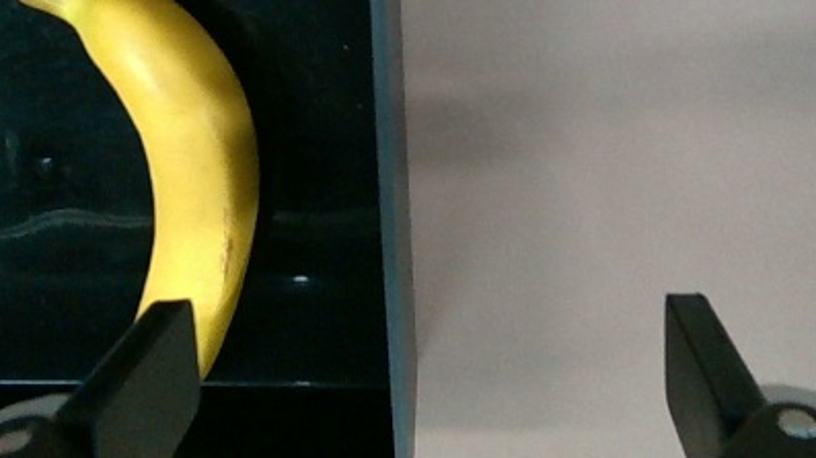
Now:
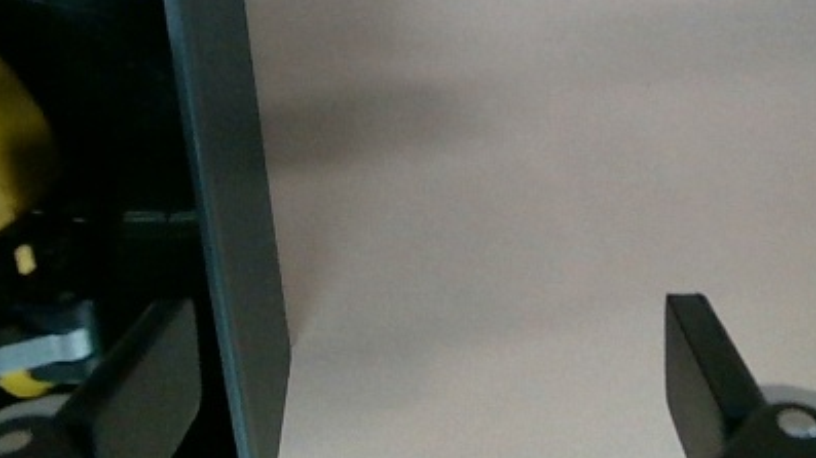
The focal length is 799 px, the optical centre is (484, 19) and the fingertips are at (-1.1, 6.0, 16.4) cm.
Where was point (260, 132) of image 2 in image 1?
[404, 135]
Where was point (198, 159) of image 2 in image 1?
[380, 156]
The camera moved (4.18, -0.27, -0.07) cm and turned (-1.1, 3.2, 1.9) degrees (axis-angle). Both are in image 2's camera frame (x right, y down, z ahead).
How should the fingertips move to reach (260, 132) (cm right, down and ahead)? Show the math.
Same point in image 1: (404, 135)
Lens distortion: small
Corrected for the turn = (404, 135) rotated by (1.1, -3.2, -1.9) degrees = (363, 123)
Shift in x = 363 − 260 = 103 px
Pixels from centre = 363 − 484 = -121 px
Depth = (focal length × move right − pixels from centre × move ahead) / shift = (799 × 4.18 − (-121) × (-0.07)) / 103 = (3339.82 − 8.47) / 103 = 3331.35 / 103 = 32.3 cm
Right of the camera = (x − centre x) × depth / focal length = (260 − 484) × 32.3 / 799 = -9.1 cm
Down from the camera = (y − centre y) × depth / focal length = (132 − 19) × 32.3 / 799 = 4.6 cm
Offset = (right, down, depth) − fingertips = (-9.1, 4.6, 32.3) − (-1.1, 6.0, 16.4) = (-8.0, -1.4, 15.9) cm
Between the fingers? no
